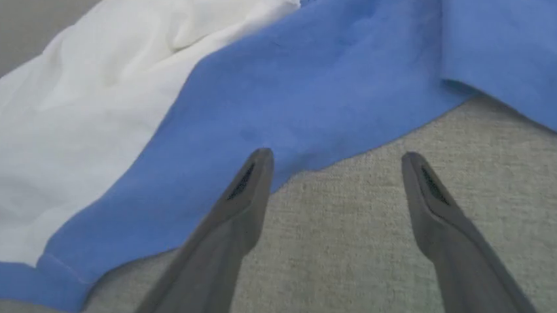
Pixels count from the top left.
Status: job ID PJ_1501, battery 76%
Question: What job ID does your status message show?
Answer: The job ID is PJ_1501.

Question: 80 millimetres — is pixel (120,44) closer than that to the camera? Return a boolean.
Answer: False

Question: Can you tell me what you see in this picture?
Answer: I see blue and white fabric lying on a greyish-beige woven surface, with two dark gripper fingers in the foreground.

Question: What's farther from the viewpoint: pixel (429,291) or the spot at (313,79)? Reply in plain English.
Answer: The spot at (313,79), I'd say.

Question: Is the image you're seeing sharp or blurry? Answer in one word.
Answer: Blurry

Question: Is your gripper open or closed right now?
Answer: My gripper is open.

